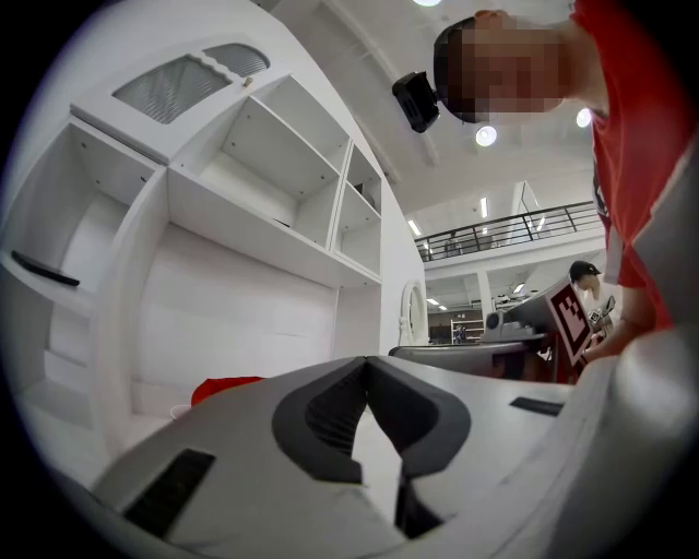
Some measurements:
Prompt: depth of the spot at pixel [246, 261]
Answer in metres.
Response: Approximately 0.460 metres.

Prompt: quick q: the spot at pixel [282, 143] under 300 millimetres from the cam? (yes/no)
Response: No.

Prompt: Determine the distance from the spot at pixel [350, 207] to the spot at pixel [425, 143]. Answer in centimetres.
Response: Approximately 386.1 centimetres.

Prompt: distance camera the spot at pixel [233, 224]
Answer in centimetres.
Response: Approximately 30.8 centimetres.

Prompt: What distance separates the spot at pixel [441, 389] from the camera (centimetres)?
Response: Approximately 6.0 centimetres.

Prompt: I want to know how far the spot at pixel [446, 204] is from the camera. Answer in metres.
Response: Approximately 3.722 metres.

